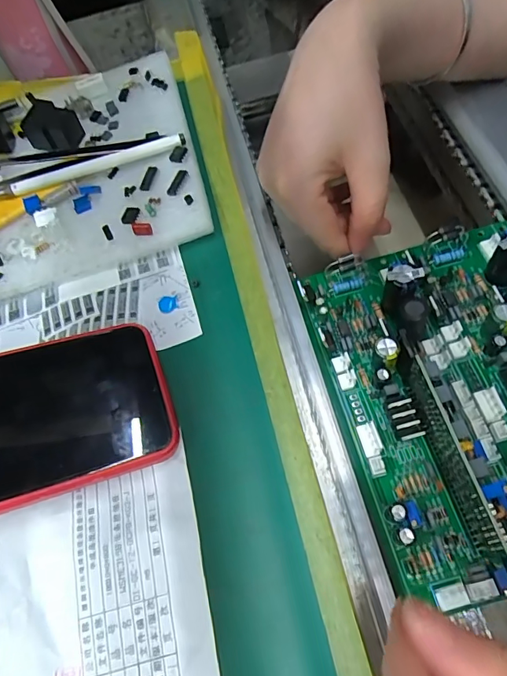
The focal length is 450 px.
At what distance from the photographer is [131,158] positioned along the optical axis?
0.30m

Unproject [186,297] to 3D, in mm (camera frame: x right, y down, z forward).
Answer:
(-39, -23, 263)

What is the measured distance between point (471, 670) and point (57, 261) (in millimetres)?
267

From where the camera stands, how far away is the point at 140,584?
0.645ft

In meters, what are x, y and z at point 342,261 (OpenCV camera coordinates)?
(0.050, -0.043, 0.253)

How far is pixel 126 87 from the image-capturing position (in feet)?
1.11

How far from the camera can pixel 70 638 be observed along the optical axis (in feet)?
0.62

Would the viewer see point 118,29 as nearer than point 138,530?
No

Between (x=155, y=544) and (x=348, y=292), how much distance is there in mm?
164

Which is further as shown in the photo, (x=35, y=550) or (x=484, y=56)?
(x=484, y=56)

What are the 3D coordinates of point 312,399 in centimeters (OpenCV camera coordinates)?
(3.0, 3.1, 22.7)

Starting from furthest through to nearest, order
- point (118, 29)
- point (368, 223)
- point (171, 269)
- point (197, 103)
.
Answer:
1. point (118, 29)
2. point (197, 103)
3. point (171, 269)
4. point (368, 223)

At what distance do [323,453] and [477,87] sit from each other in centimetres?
26.7

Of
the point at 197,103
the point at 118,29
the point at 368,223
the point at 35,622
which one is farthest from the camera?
the point at 118,29

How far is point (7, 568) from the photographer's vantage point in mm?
199

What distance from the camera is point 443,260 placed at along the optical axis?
0.848 feet

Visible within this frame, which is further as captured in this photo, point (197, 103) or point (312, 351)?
point (197, 103)

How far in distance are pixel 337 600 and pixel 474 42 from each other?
310mm

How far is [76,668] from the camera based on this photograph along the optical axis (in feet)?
0.61

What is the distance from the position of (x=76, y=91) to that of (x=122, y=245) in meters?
0.15

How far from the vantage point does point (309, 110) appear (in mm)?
227

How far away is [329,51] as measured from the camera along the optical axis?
22.0 centimetres

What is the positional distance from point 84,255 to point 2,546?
6.13 inches
